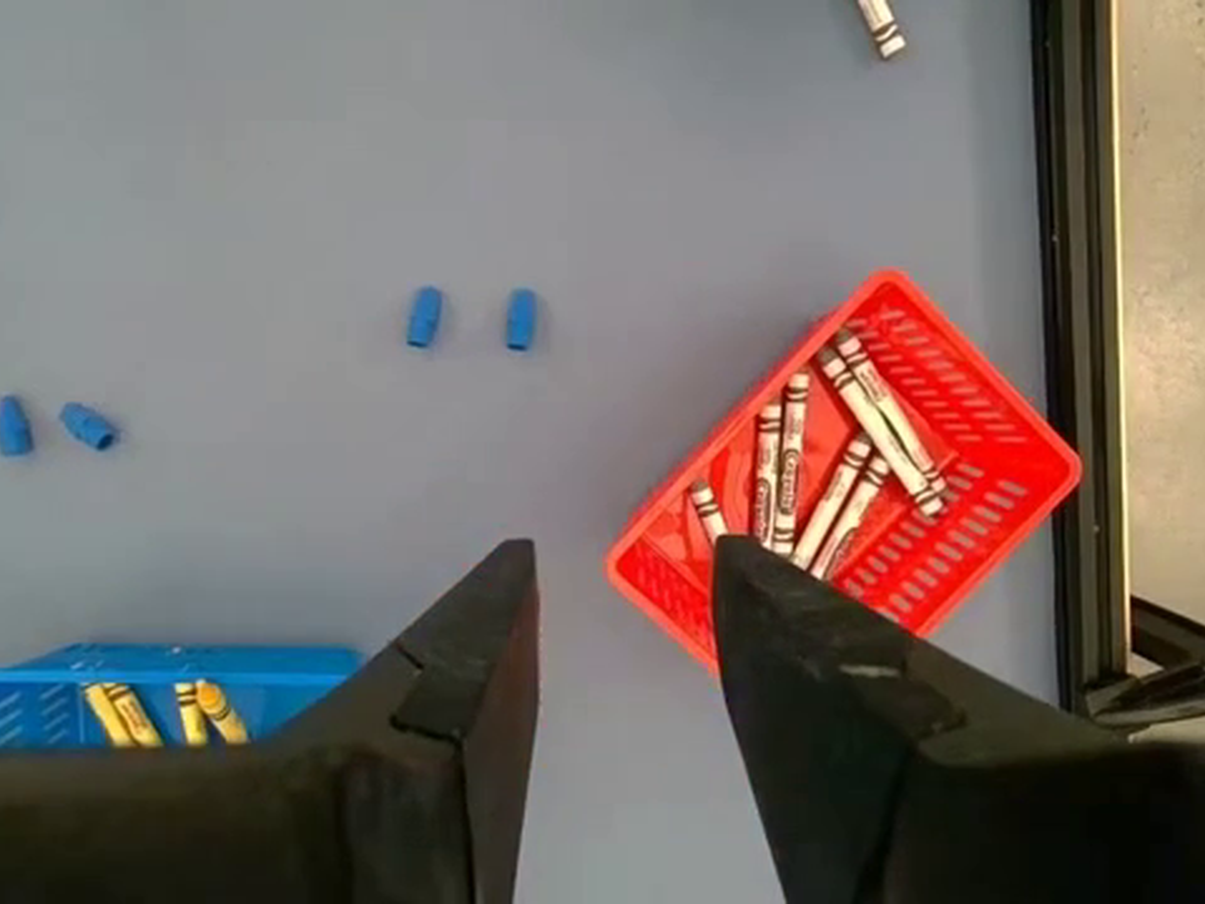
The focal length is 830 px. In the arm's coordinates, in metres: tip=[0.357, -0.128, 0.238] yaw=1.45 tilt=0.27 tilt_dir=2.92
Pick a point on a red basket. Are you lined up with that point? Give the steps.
Red basket: at (977, 440)
Going straight down, the gripper lands at: (555, 441)
Gap right in the image ≈ 0.172 m
Gap up in the image ≈ 0.002 m
Image right, in the arm's axes = (cos(yaw), sin(yaw)) = (cos(1.45), sin(1.45)) = (0.121, 0.993)
Image up, in the arm's axes = (-sin(yaw), cos(yaw)) = (-0.993, 0.121)
Move = gap right · image right + gap up · image up = 0.172 · (0.121, 0.993) + 0.002 · (-0.993, 0.121) = (0.019, 0.171) m
Target = tip + move = (0.357, -0.128) + (0.019, 0.171) = (0.376, 0.043) m
Length of the move = √(0.019² + 0.171²) = 0.172 m
Lined up (within 0.02 m)? 0.172 ≥ 0.02, so no
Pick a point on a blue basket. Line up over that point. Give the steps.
Blue basket: at (156, 704)
Going straight down, the gripper lands at: (555, 441)
Gap right in the image ≈ -0.174 m
Gap up in the image ≈ -0.114 m
Image right, in the arm's axes = (cos(yaw), sin(yaw)) = (cos(1.45), sin(1.45)) = (0.121, 0.993)
Image up, in the arm's axes = (-sin(yaw), cos(yaw)) = (-0.993, 0.121)
Move = gap right · image right + gap up · image up = -0.174 · (0.121, 0.993) + (-0.114) · (-0.993, 0.121) = (0.092, -0.187) m
Target = tip + move = (0.357, -0.128) + (0.092, -0.187) = (0.449, -0.315) m
Length of the move = √(0.092² + (-0.187)²) = 0.208 m
Already lined up (within 0.02 m)? 0.208 ≥ 0.02, so no
